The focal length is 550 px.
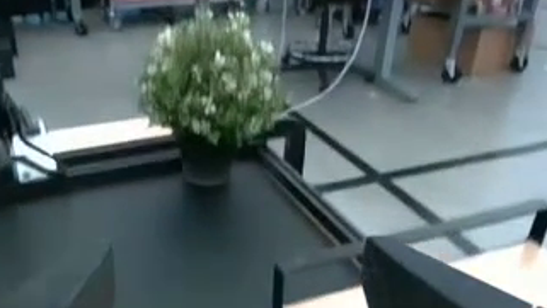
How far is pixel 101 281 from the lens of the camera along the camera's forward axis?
0.288ft

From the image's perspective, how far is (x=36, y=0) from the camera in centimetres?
431.7

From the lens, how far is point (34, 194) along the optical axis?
0.668m

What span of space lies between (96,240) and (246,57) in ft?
0.880

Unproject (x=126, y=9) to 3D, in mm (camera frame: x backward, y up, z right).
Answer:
(-4667, 1258, -1279)

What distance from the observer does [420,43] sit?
3.944 m

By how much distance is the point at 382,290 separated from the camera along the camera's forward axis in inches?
3.93

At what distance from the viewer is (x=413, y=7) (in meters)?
3.961

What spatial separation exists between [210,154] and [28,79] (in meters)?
3.031

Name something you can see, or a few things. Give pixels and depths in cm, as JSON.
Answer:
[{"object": "green bushy potted plant", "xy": [215, 85], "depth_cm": 60.9}]

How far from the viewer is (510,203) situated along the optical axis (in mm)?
2425

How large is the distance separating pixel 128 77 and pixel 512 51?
8.175 feet

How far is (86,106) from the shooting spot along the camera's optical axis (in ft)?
9.733

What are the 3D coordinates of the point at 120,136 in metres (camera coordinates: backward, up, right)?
(-0.816, 0.026, -0.235)

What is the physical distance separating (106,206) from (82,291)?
2.006 ft

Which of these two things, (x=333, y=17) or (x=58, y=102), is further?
(x=333, y=17)

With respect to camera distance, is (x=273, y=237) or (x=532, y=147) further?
(x=532, y=147)

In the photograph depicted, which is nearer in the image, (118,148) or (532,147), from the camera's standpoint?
(118,148)
